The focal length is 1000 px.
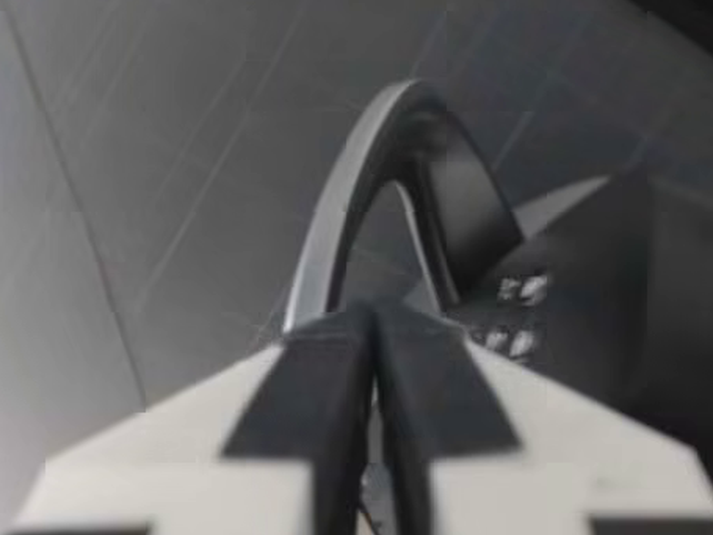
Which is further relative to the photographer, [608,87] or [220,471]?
[608,87]

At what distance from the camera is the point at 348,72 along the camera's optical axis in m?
0.384

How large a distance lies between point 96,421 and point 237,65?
15.6 cm

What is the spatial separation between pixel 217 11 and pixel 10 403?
179mm

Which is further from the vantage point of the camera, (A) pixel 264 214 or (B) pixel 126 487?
(A) pixel 264 214

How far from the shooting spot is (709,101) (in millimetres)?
378

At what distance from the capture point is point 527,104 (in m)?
0.382

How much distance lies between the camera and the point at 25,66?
1.246 feet

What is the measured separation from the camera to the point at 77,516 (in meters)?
0.063

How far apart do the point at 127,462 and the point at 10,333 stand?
0.356 m

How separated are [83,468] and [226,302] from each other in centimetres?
34.5

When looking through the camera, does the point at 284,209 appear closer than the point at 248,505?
No

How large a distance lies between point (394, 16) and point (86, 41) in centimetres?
11.6

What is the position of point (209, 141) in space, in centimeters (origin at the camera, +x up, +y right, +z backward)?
(4.9, -5.7, -39.3)

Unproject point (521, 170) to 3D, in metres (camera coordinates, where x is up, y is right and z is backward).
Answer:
(0.038, 0.064, -0.390)

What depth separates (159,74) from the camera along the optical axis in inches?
15.18

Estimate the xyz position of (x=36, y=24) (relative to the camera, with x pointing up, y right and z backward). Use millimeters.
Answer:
(91, -120, -379)

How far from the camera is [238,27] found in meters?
0.380

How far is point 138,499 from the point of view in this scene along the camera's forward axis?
6.4 cm

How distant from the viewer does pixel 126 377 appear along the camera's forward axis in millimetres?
412

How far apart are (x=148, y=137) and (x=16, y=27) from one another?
0.062 m
